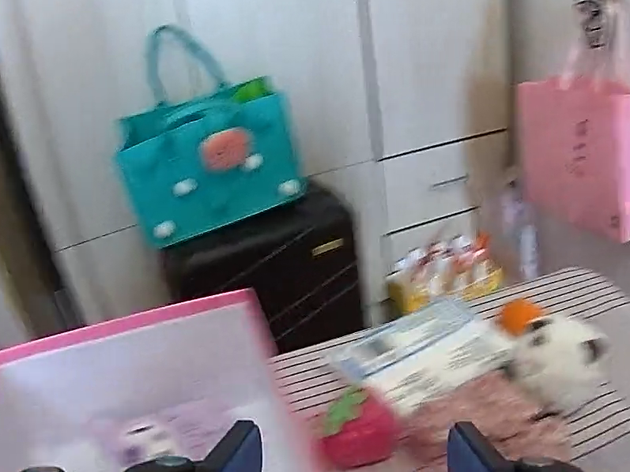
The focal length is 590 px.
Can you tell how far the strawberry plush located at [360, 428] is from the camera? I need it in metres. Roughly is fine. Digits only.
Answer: 0.38
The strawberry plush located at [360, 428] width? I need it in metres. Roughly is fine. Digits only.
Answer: 0.05
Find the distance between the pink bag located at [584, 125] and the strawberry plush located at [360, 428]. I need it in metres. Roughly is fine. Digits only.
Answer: 0.78
